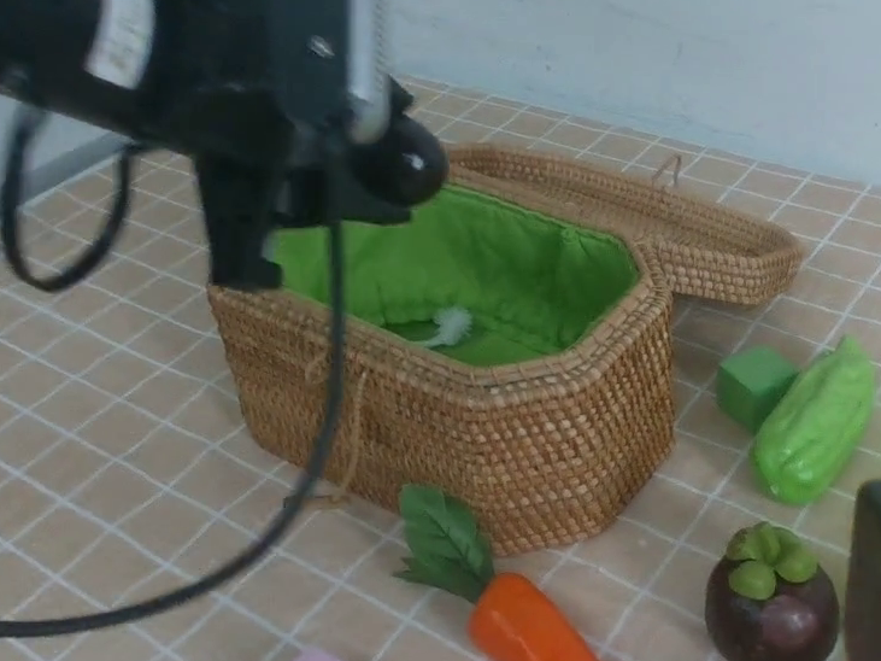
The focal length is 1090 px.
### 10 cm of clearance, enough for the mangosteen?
Yes.

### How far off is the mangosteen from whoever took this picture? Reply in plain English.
Depth: 50.3 cm.

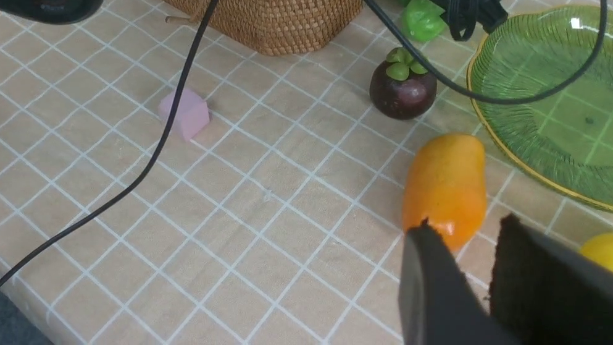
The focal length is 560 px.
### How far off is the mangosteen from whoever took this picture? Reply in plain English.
Depth: 52.8 cm.

